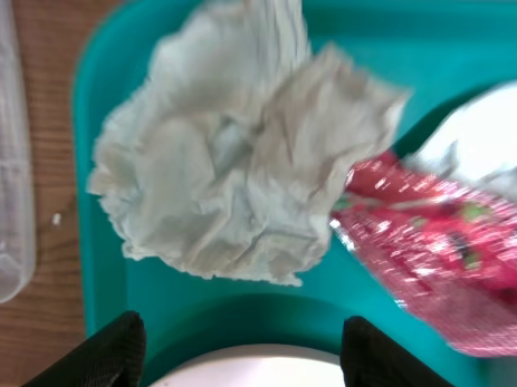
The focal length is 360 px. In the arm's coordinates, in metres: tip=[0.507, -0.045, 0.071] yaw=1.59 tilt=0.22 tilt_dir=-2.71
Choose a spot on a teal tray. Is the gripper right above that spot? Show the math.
Teal tray: at (450, 48)
Where the gripper would land: (255, 249)
Error right in the image ≈ 0.075 m
Error up in the image ≈ 0.080 m
Image right, in the arm's axes = (cos(yaw), sin(yaw)) = (cos(1.59), sin(1.59)) = (-0.019, 1.000)
Image up, in the arm's axes = (-sin(yaw), cos(yaw)) = (-1.000, -0.019)
Move = error right × image right + error up × image up = 0.075 × (-0.019, 1.000) + 0.080 × (-1.000, -0.019) = (-0.081, 0.073) m
Target = tip + move = (0.507, -0.045) + (-0.081, 0.073) = (0.426, 0.028) m
Length of the move = √((-0.081)² + 0.073²) = 0.109 m
Lined up (within 0.02 m)? 0.109 ≥ 0.02, so no
